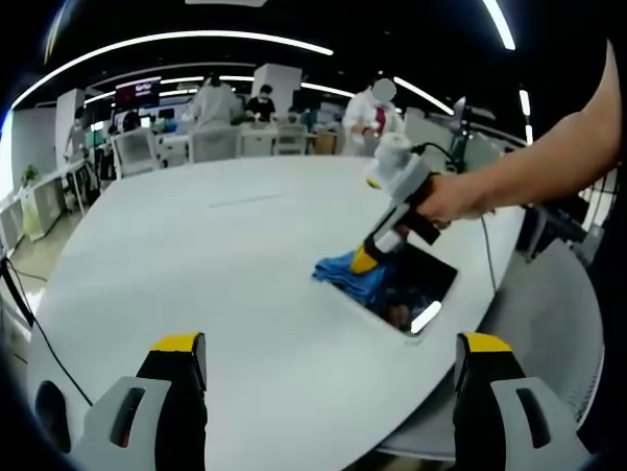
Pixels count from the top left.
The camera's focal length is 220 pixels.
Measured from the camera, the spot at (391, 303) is 30 centimeters away.
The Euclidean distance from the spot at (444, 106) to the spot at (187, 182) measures 606 centimeters.
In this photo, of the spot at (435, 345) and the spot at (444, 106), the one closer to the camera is the spot at (435, 345).
